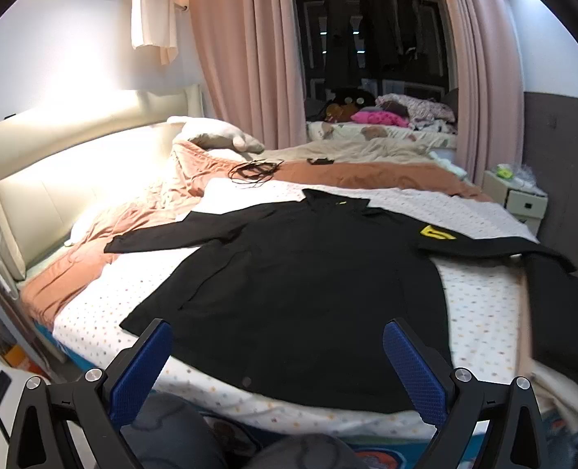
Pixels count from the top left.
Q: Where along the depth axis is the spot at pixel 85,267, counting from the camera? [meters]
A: 0.613 meters
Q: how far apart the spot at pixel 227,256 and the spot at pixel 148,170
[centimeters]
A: 103.5 centimeters
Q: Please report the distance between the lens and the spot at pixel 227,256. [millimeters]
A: 604 millimeters
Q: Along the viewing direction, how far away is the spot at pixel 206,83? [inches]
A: 67.5 inches
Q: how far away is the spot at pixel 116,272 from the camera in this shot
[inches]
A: 22.7 inches
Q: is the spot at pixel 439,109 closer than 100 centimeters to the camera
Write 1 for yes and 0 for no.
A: 0
